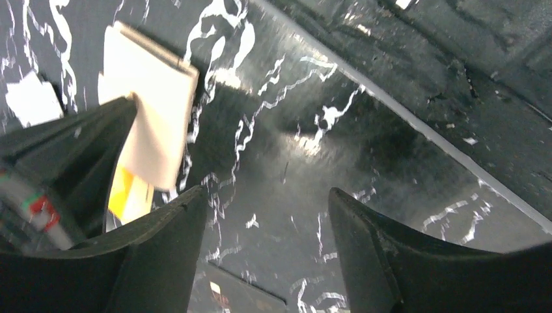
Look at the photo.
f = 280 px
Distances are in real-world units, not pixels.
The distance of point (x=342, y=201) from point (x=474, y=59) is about 8.5 cm.
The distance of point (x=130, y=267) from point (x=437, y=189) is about 14.6 cm.
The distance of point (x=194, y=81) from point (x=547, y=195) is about 19.8 cm.
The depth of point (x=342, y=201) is 12.0 cm.
